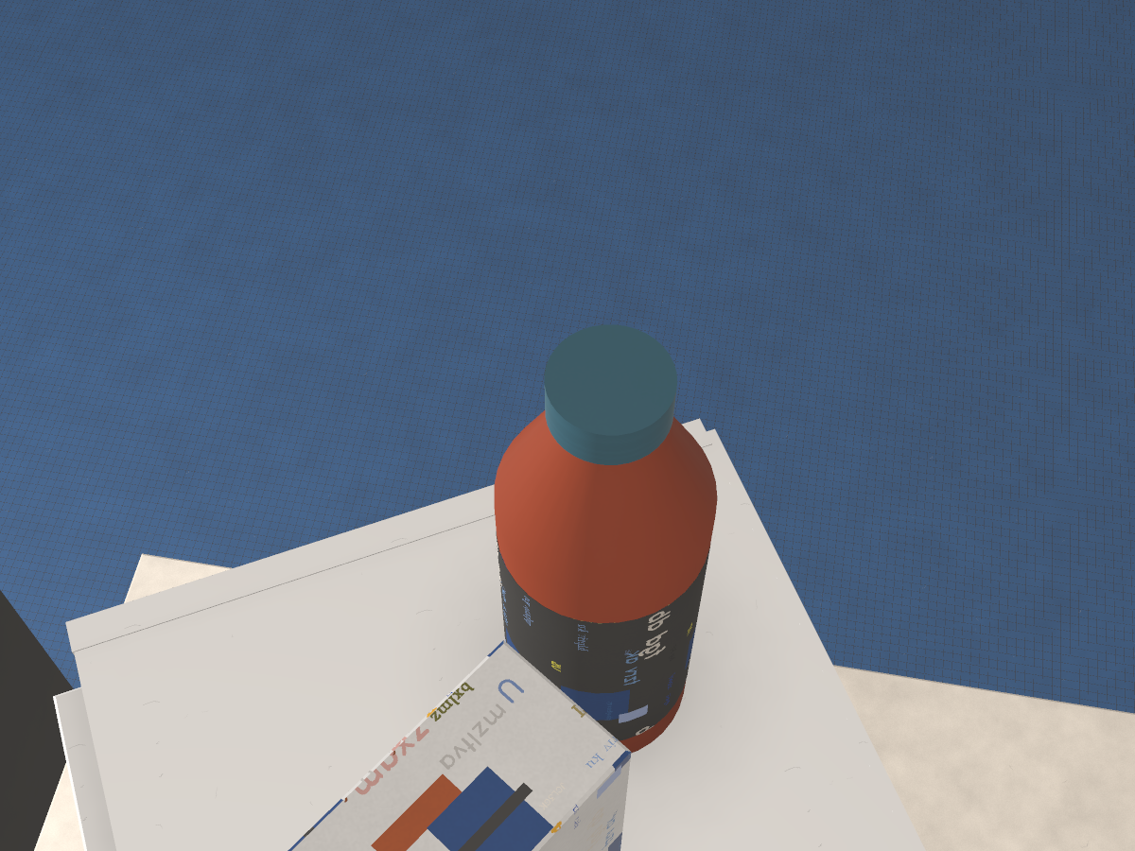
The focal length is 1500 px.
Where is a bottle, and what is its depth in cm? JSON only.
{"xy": [606, 532], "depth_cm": 35.6}
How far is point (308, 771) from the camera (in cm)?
46.6
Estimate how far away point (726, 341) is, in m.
2.311
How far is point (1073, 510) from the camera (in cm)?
215.6
